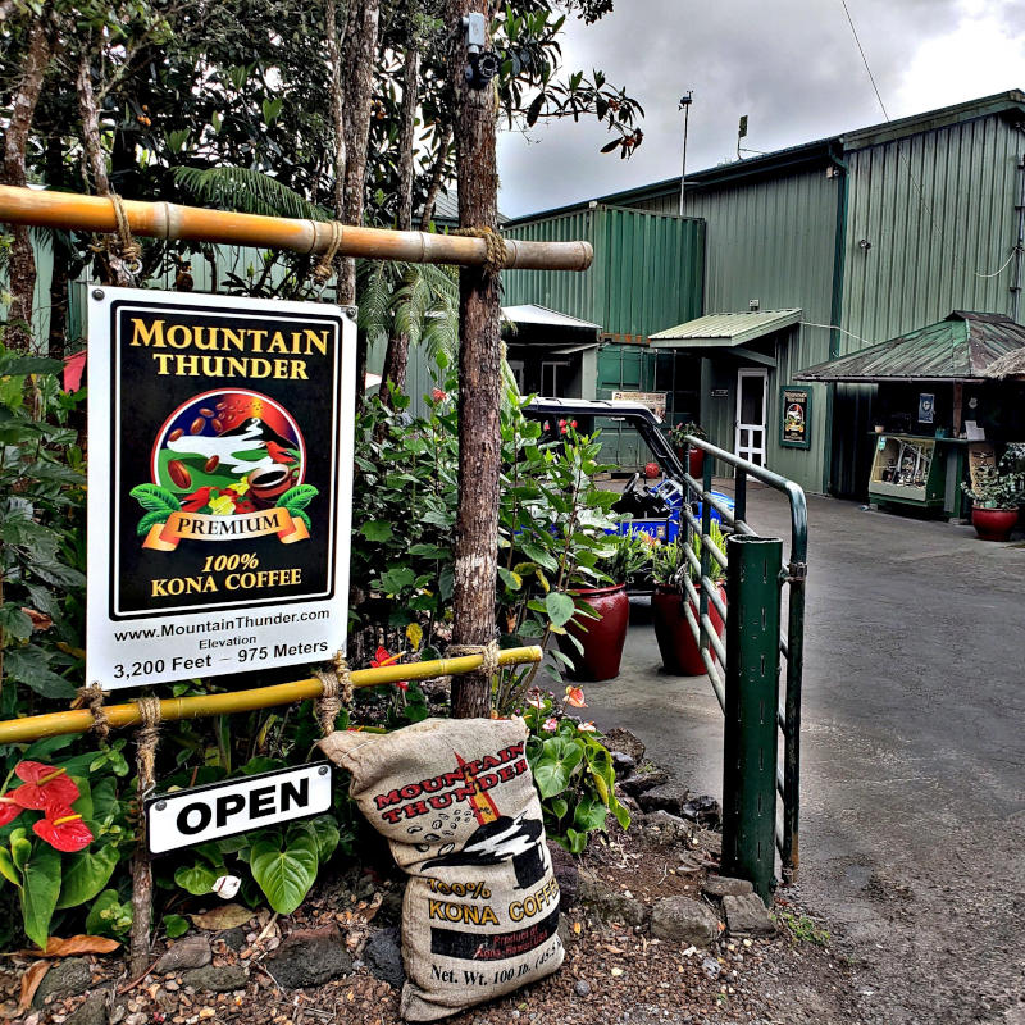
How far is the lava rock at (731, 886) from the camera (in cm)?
316.8
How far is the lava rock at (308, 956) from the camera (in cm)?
265.4
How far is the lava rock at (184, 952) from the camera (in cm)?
259.6
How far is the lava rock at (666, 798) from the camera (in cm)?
397.9
